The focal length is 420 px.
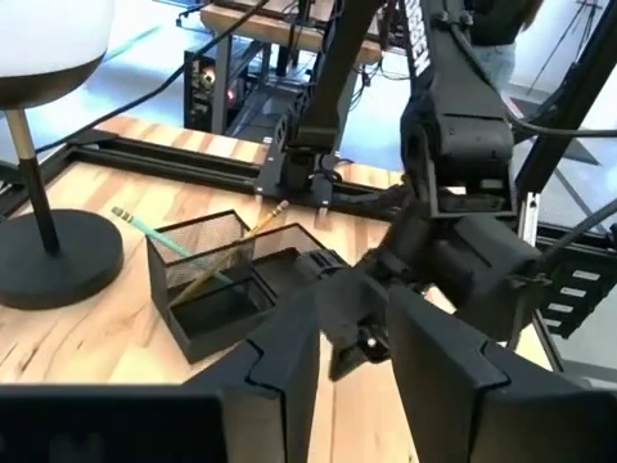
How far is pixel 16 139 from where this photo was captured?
1.310ft

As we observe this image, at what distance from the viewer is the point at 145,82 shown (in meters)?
3.250

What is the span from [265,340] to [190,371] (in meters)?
0.390

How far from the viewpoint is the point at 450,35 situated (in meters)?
0.325

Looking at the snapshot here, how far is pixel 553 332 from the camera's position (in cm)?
82.8

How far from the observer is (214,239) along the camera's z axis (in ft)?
1.592

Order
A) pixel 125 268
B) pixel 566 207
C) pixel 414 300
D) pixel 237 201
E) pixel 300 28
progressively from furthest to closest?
pixel 566 207 → pixel 300 28 → pixel 237 201 → pixel 125 268 → pixel 414 300

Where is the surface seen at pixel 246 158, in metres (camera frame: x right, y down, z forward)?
(-0.118, -0.138, 0.799)

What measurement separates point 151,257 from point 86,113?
2702 mm

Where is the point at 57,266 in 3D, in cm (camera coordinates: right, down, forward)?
(-28.3, 4.0, 47.3)

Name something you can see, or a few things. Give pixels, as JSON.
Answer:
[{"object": "teal pencil", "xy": [140, 225]}]

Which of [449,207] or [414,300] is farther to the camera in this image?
[449,207]

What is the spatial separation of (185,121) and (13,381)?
2.441 metres

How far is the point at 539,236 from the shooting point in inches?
29.05

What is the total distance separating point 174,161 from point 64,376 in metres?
0.432

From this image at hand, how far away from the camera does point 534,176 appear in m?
0.655

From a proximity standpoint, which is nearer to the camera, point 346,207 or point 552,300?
point 346,207

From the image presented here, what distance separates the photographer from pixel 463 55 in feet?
1.055
